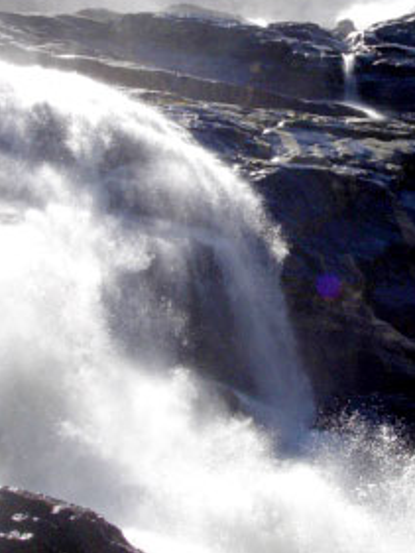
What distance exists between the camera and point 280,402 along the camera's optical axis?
2058 cm

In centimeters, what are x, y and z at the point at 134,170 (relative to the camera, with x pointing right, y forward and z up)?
(-175, 2446, 257)

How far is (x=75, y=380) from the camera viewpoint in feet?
61.5

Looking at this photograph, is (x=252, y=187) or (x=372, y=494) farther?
(x=252, y=187)

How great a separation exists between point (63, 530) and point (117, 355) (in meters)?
8.49

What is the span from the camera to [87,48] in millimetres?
35091

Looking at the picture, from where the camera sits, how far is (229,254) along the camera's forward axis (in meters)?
22.6

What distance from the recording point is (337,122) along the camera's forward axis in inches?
1161

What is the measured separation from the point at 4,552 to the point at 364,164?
1693cm

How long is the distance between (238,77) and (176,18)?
4.06 meters

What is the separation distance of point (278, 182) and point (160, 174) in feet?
9.32

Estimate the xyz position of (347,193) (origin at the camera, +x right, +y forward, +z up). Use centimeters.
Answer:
(337, 2420, 199)

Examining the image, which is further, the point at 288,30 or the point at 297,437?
the point at 288,30

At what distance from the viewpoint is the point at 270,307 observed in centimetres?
2190

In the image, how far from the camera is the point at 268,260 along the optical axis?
22.6 meters

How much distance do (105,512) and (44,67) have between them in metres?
19.0

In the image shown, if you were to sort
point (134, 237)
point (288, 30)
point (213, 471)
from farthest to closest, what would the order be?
point (288, 30)
point (134, 237)
point (213, 471)

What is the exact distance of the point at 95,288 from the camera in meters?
21.1

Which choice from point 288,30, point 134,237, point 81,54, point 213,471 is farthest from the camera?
point 288,30

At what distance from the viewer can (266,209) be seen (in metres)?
23.5

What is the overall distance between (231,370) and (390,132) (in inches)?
461

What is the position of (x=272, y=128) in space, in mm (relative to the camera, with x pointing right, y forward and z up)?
(1789, 27706, 4076)

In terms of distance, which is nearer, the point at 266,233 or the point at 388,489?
the point at 388,489
